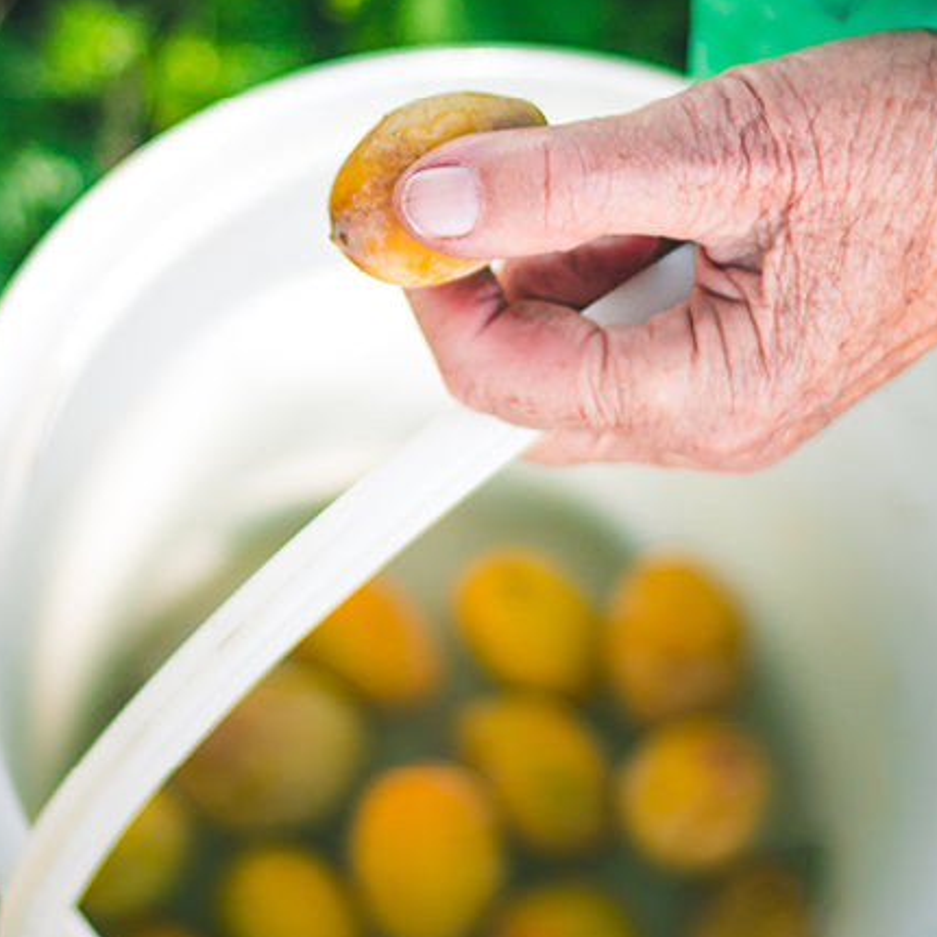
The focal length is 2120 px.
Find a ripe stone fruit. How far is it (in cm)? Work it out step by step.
Location: (388, 164)
Edges: (356, 264), (469, 94)
Span in the image = sqrt((469 - 356)^2 + (264 - 94)^2) = 204 px
Real span ≈ 3.6 cm
Distance = focal length * real span / span in the image = 2120 * 3.6 / 204 = 37.4 cm
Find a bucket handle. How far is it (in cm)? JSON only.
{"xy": [253, 650], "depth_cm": 37.3}
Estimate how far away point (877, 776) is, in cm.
54.8
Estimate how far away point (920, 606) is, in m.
0.535
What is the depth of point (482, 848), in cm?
53.6
